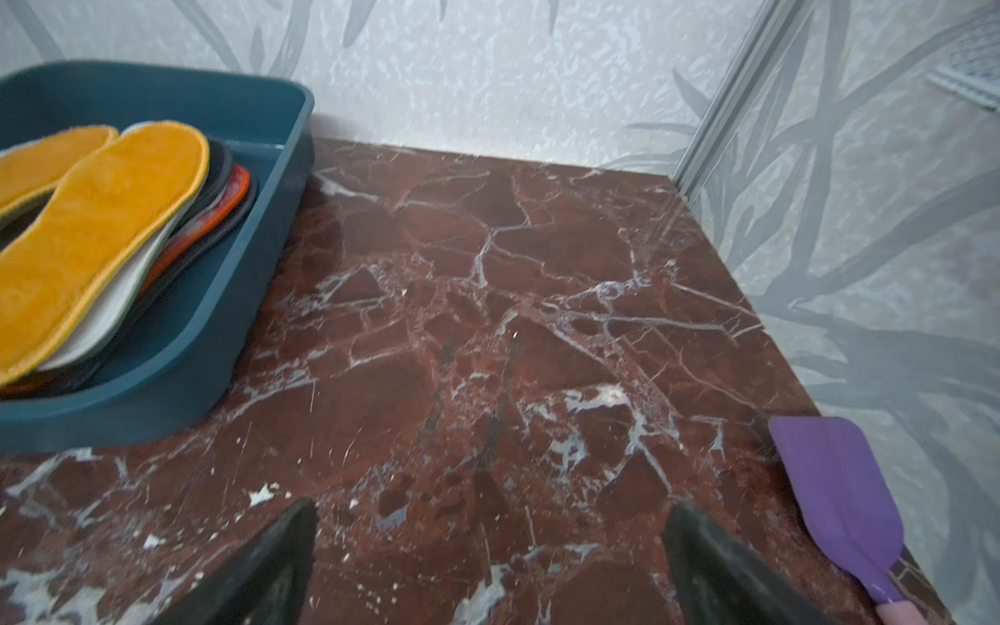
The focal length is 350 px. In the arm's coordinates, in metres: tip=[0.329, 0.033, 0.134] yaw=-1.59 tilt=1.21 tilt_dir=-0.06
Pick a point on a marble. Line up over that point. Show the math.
Marble: pixel (512, 367)
Spot straight below the gripper: (464, 586)
Gap right in the picture ≈ 0.031 m
Gap up in the picture ≈ 0.129 m
Picture right, in the arm's axes = (cos(yaw), sin(yaw)) = (cos(-1.59), sin(-1.59)) = (-0.019, -1.000)
Picture up, in the arm's axes = (-sin(yaw), cos(yaw)) = (1.000, -0.019)
Move = gap right × picture right + gap up × picture up = 0.031 × (-0.019, -1.000) + 0.129 × (1.000, -0.019) = (0.128, -0.033) m
New position = tip + move = (0.329, 0.033) + (0.128, -0.033) = (0.457, 0.000) m
Length of the move = √(0.128² + (-0.033)²) = 0.132 m
Lined up before moving (within 0.02 m)? 0.132 ≥ 0.02, so no
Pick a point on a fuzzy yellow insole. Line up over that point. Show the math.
Fuzzy yellow insole: pixel (130, 185)
Spot straight below the gripper: (464, 586)
Gap right in the picture ≈ -0.260 m
Gap up in the picture ≈ 0.212 m
Picture right, in the arm's axes = (cos(yaw), sin(yaw)) = (cos(-1.59), sin(-1.59)) = (-0.019, -1.000)
Picture up, in the arm's axes = (-sin(yaw), cos(yaw)) = (1.000, -0.019)
Move = gap right × picture right + gap up × picture up = -0.260 × (-0.019, -1.000) + 0.212 × (1.000, -0.019) = (0.217, 0.256) m
New position = tip + move = (0.329, 0.033) + (0.217, 0.256) = (0.546, 0.289) m
Length of the move = √(0.217² + 0.256²) = 0.336 m
Lined up before moving (within 0.02 m)? 0.336 ≥ 0.02, so no
